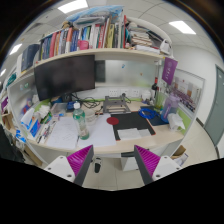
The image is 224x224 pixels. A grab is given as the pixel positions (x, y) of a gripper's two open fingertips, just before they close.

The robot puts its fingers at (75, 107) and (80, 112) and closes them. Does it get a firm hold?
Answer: Yes

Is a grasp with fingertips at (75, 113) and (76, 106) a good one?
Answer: Yes

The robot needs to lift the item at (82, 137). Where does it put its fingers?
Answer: [[71, 112], [81, 106]]

